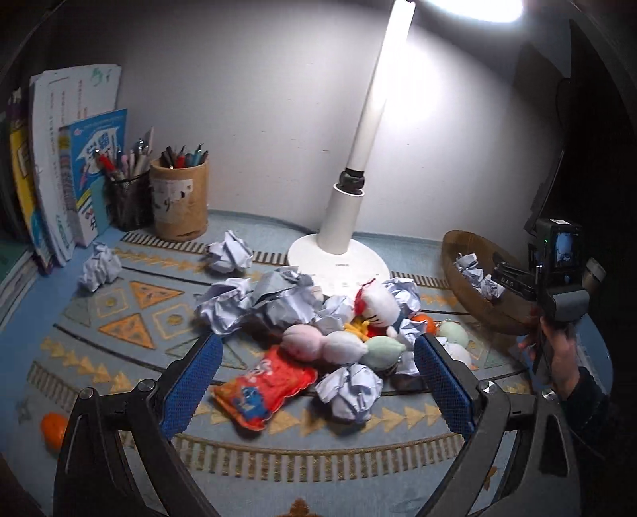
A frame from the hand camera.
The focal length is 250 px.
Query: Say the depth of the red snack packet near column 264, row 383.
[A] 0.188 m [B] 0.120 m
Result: A
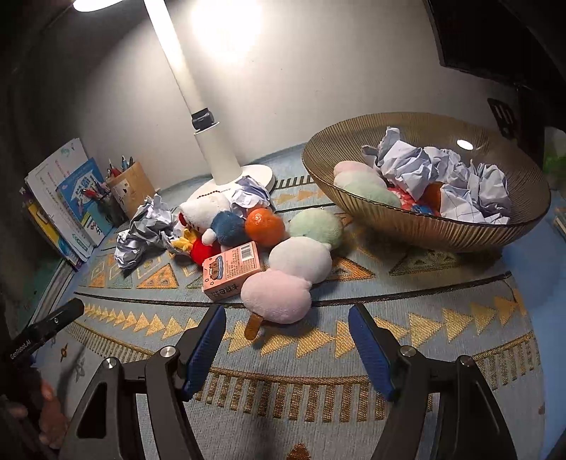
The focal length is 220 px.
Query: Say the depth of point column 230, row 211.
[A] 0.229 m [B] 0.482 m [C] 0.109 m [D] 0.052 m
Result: A
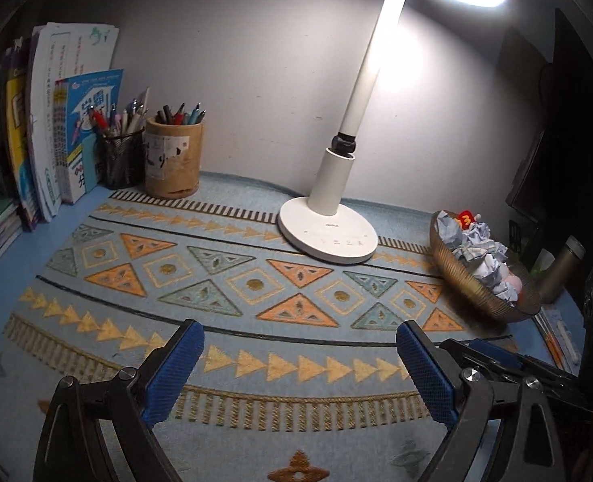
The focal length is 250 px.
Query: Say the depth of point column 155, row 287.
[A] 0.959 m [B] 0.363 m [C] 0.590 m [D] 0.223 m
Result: D
